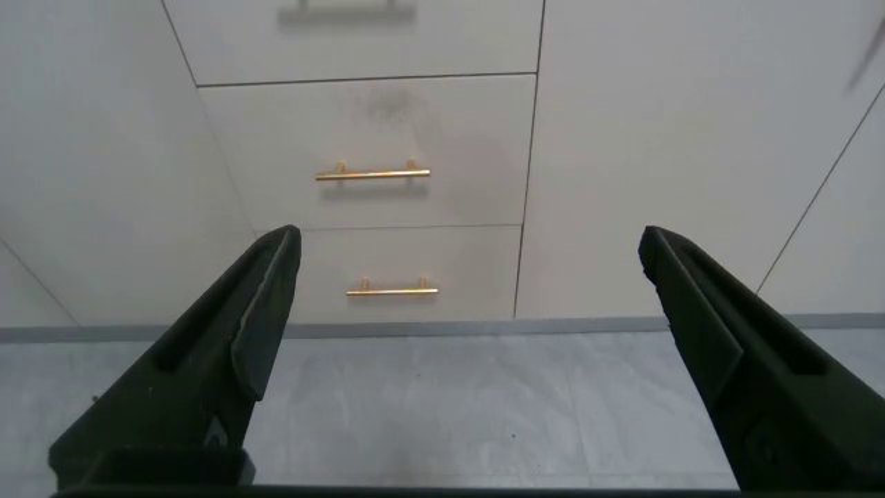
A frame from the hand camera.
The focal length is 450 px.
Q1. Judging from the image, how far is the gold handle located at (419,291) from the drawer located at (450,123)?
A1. 0.307 m

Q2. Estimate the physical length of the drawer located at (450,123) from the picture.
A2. 0.407 m

